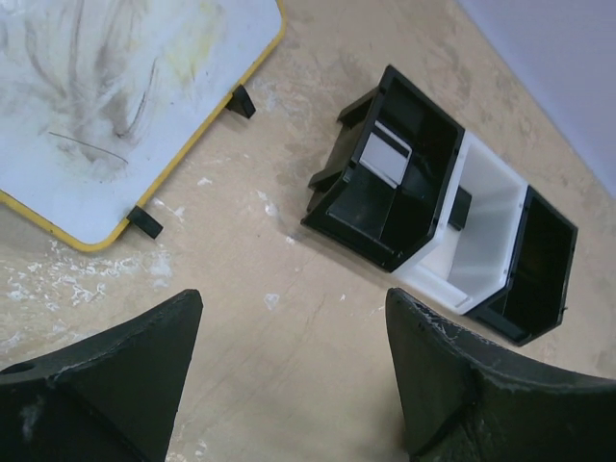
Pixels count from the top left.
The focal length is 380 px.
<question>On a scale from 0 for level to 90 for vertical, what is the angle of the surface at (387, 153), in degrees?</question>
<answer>5</answer>
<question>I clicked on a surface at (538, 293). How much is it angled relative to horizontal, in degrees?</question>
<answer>85</answer>
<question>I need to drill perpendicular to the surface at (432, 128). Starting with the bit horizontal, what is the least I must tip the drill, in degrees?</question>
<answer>2</answer>
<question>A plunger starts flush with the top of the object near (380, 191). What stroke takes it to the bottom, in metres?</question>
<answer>0.076</answer>
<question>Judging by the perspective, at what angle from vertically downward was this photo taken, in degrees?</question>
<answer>28</answer>
